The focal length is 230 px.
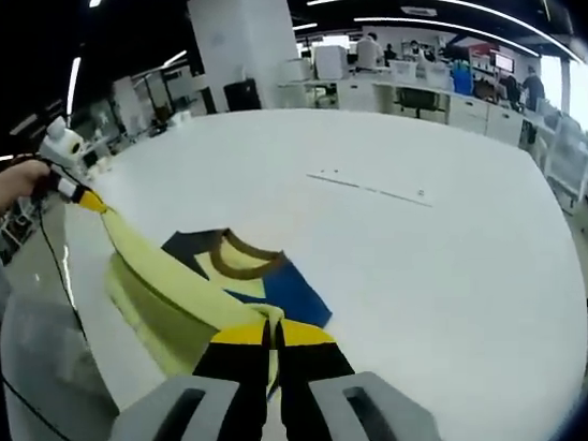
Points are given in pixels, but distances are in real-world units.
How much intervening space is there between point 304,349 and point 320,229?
301mm

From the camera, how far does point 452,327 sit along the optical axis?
0.204m

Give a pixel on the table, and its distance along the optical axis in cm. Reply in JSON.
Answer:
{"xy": [450, 275], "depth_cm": 26.1}

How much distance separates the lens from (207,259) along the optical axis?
34.8 centimetres

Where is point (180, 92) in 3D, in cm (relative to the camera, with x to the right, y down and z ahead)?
(-279.2, -327.6, 458.8)

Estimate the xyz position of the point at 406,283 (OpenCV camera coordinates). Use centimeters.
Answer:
(15.1, 8.3, 26.9)

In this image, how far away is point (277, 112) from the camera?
1.087m

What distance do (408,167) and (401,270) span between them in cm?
30.9

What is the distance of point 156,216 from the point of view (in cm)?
48.8

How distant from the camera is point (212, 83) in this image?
9.118ft

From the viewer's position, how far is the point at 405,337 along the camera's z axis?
0.702 feet

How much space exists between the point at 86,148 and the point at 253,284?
636.9 centimetres

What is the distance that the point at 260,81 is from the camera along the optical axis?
8.003ft

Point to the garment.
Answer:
[165, 275]

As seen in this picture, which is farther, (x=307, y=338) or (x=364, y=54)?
(x=364, y=54)

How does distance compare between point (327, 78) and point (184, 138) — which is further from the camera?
point (327, 78)

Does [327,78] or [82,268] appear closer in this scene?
[82,268]

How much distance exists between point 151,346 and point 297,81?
2.717 m

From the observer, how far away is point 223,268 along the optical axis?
0.330m
